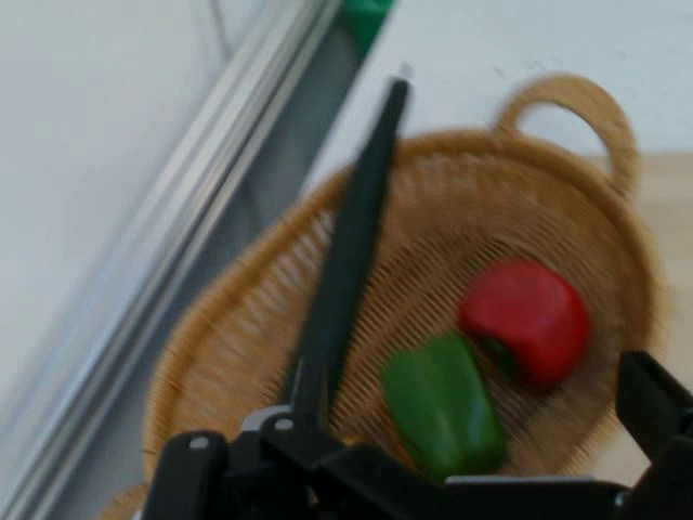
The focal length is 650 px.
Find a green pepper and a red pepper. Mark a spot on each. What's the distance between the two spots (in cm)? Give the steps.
Green pepper: at (444, 406), depth ≈ 40.7 cm
Red pepper: at (526, 319), depth ≈ 42.0 cm
Difference in the image plane ≈ 7.6 cm
Depth difference = 42.0 − 40.7 = 1.3 cm
Distance = √(difference in the image plane² + depth difference²) = √(7.6² + 1.3²) = 7.7 cm
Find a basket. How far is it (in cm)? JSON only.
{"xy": [250, 326], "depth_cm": 51.0}
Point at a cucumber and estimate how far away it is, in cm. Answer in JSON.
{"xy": [347, 260], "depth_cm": 47.9}
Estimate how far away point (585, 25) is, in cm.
62.7
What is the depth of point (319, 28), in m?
0.848
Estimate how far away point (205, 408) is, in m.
0.489
